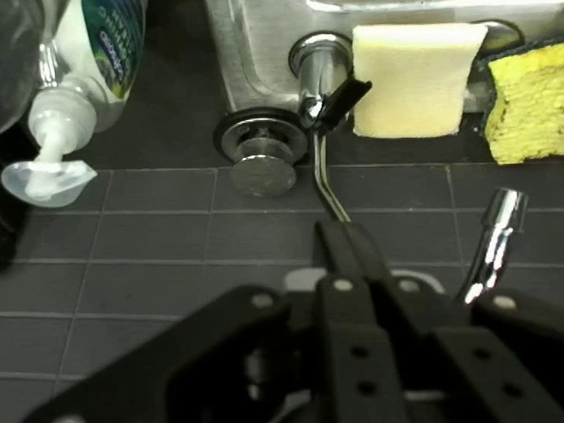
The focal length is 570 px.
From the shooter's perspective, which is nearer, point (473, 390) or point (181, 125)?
point (473, 390)

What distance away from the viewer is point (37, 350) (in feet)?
1.378

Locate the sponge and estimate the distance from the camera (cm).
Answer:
(542,100), 38.9 cm

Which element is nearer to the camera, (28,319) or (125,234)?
(28,319)

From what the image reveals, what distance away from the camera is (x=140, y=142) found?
47.5cm

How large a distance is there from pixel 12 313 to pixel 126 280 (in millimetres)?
93

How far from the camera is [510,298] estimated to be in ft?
0.407

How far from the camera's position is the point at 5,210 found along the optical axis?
1.472 ft

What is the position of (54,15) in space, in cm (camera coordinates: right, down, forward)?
(-8.1, -7.0, 19.5)

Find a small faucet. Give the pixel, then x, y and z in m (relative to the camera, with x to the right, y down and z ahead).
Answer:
(322, 173), at (0.024, -0.023, 0.337)

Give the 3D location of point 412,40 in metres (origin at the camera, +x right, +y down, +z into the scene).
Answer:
(0.077, -0.102, 0.340)

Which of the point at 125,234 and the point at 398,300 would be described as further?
the point at 125,234

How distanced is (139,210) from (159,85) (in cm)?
11.9

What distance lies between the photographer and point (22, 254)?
0.464 meters

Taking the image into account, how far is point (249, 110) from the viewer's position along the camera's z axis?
0.426 meters

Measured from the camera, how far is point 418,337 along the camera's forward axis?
10.9cm

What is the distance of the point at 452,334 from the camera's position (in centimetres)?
10.4

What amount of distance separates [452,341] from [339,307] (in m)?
0.024

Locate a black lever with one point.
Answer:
(346, 104)

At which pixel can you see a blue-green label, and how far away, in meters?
[114,31], 0.297 meters
